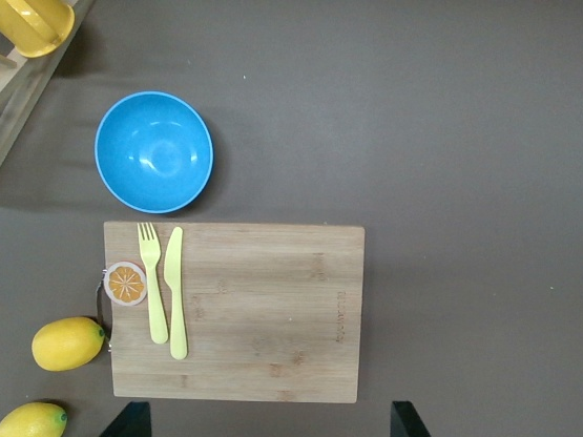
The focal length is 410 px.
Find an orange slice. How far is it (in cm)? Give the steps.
Position in the image: (124, 281)
Endpoints: (125, 262), (125, 305)
Span in pixels = 305 − 262 = 43 px
True span ≈ 5.6 cm
Depth = focal length × true span ÷ span in pixels = 410 × 5.6 ÷ 43 = 53.4 cm
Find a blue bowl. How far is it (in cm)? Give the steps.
Position in the image: (152, 139)
Endpoints: (153, 91), (153, 212)
Span in pixels = 212 − 91 = 121 px
True span ≈ 13.5 cm
Depth = focal length × true span ÷ span in pixels = 410 × 13.5 ÷ 121 = 45.7 cm
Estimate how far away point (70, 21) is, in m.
0.435
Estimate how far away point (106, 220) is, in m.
0.524
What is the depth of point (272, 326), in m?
0.529
